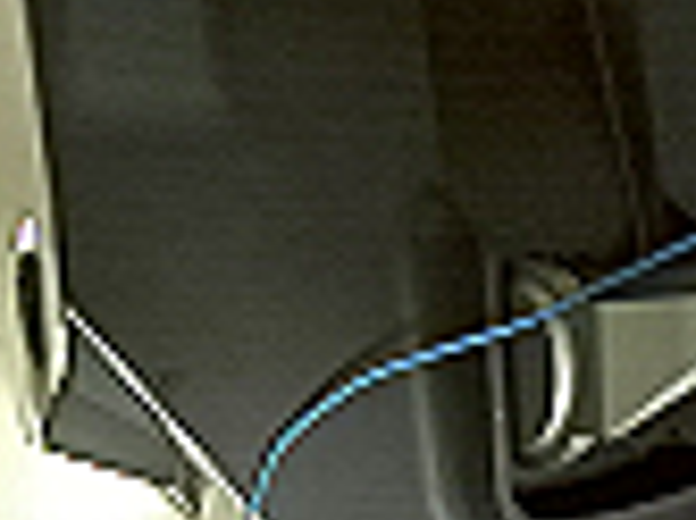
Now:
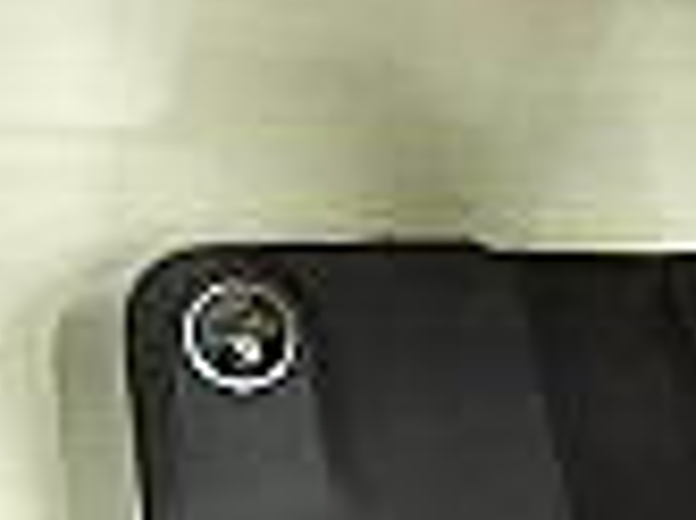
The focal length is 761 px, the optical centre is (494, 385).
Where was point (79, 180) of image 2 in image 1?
out of view
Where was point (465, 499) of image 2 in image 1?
[341, 130]
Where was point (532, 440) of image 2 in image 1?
[409, 91]
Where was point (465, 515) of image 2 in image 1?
[339, 145]
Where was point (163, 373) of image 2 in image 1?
out of view
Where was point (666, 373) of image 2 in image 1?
[559, 76]
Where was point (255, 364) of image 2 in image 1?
out of view
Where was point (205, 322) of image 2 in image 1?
out of view
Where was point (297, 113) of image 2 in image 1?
out of view
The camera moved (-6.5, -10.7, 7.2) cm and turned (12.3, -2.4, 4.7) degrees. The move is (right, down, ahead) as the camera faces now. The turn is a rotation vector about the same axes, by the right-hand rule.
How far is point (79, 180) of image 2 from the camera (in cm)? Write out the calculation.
In image 1: out of view, so can't triangulate
Estimated depth ≈ 64.6 cm
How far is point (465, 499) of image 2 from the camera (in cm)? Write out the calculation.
In image 1: (341, 130)
Lens distortion: small
Corrected for the turn = (341, 130) rotated by (-12.3, 2.4, -4.7) degrees = (367, 314)
Shift in y = 314 - 499 = -185 px
Pixels from centre = 314 - 385 = -71 px
Depth = (focal length × move down - pixels from centre × move ahead) / shift = (761 × (-10.7) - (-71) × 7.2) / (-185) = (-8142.7 - (-511.2)) / (-185) = -7631.5 / (-185) = 41.3 cm
